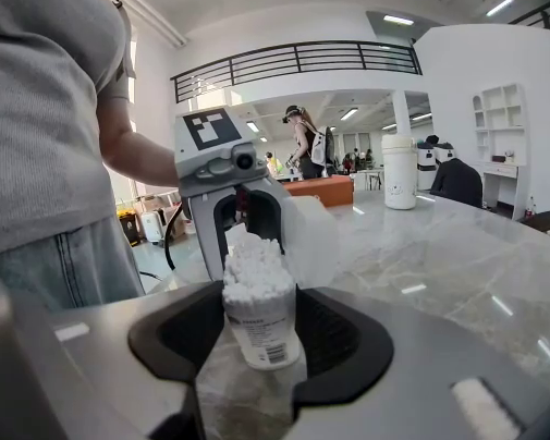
Is the surface at (280, 123) or the surface at (180, 57) the nearer one? Answer: The surface at (180, 57)
How much distance lies between the surface at (132, 183) and the surface at (180, 57), point to point in m? Answer: About 3.55 m
Would you say the surface at (257, 109) or the surface at (259, 49) is farther from the camera? Answer: The surface at (257, 109)
Find the distance between the surface at (132, 183) and the camera. Give it in m. Answer: About 2.43 m
Less than 6 m between the lens and the surface at (261, 81)? Yes or no? Answer: Yes
depth from camera for the surface at (267, 66)
Give it in m. Answer: About 2.74 m
